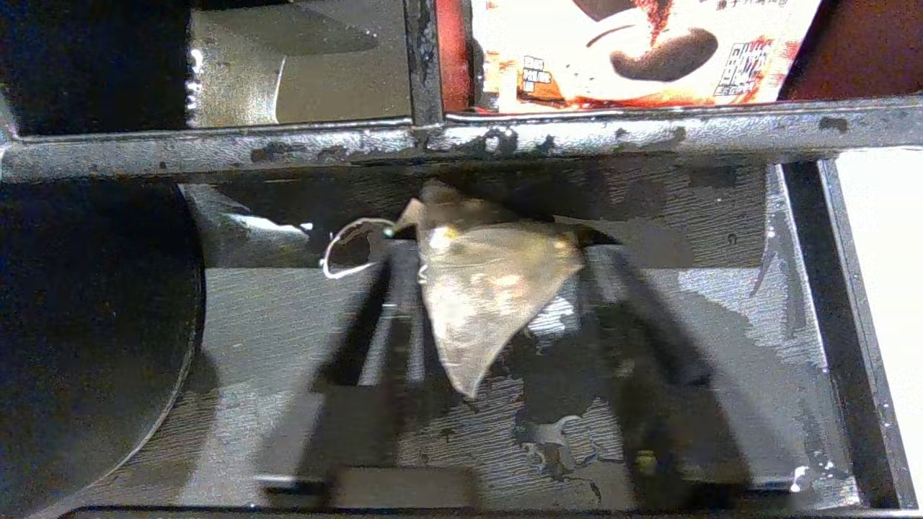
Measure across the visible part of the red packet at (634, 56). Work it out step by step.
Actual size ≈ 6.7 cm
Endpoints: (475, 56), (795, 56)
Size in pixels = 795 − 475 = 320 px
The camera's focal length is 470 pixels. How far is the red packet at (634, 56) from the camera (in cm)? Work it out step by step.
Distance = focal length × actual size / size in pixels = 470 × 6.7 / 320 = 9.8 cm
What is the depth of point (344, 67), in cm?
13.1
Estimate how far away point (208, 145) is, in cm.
7.8
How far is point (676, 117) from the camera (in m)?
0.071
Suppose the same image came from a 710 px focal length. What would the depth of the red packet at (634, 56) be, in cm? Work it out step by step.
Distance = focal length × actual size / size in pixels = 710 × 6.7 / 320 = 14.9 cm
